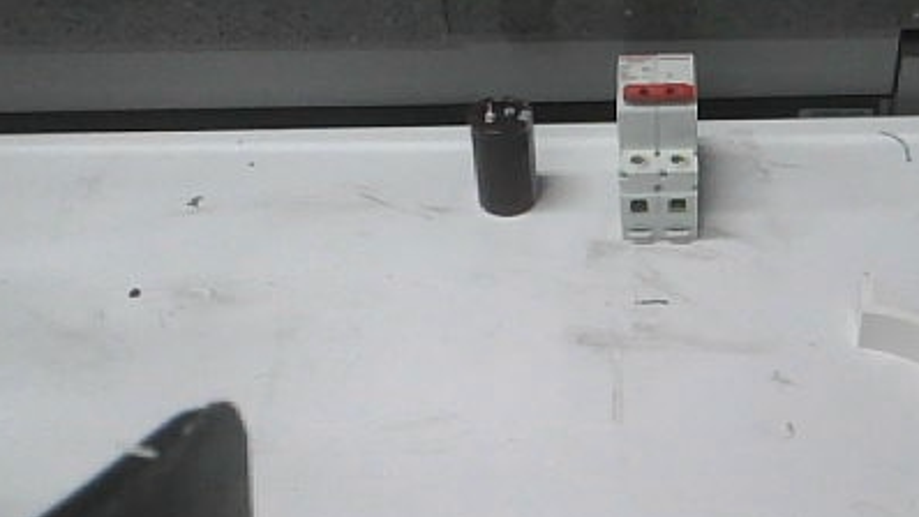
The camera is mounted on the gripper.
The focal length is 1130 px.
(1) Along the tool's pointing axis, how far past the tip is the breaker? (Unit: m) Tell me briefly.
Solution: About 0.380 m.
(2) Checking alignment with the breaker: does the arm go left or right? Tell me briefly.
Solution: My answer: right.
